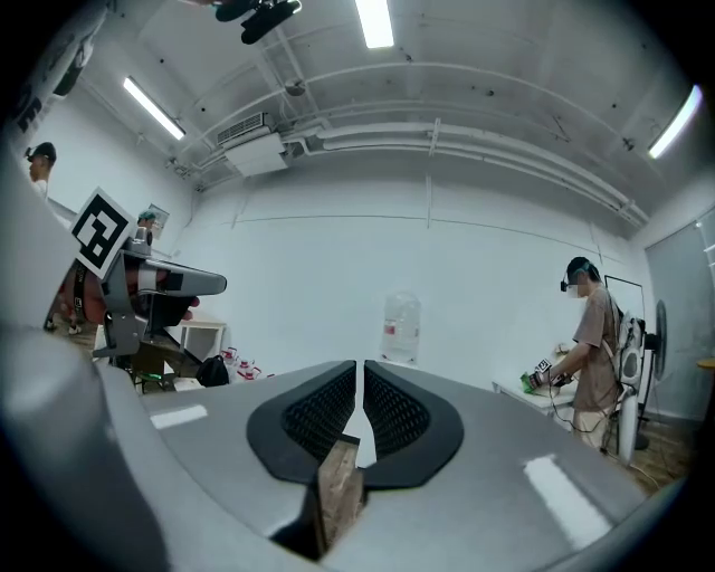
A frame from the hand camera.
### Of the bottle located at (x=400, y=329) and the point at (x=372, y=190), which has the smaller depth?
the bottle located at (x=400, y=329)

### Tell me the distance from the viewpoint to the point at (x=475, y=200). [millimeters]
about 1444 mm

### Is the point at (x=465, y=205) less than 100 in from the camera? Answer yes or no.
yes

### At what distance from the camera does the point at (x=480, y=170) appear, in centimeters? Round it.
about 153 cm

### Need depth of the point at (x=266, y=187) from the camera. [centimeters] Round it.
about 216 cm

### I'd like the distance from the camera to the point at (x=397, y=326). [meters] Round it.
about 1.08 m

